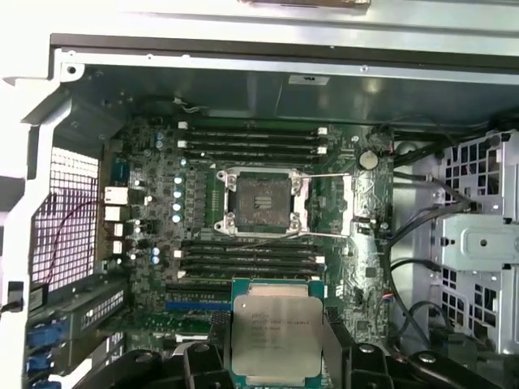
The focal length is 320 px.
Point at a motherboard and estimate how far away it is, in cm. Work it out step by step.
Location: (231, 198)
Opposite edges: (103, 232), (389, 232)
Size in pixels = 389 - 103 = 286 px
Actual size ≈ 30.4 cm
Depth = focal length · actual size / size in pixels = 320 · 30.4 / 286 = 34.0 cm
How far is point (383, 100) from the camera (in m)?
0.267
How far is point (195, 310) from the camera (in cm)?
33.7
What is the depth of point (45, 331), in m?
0.224
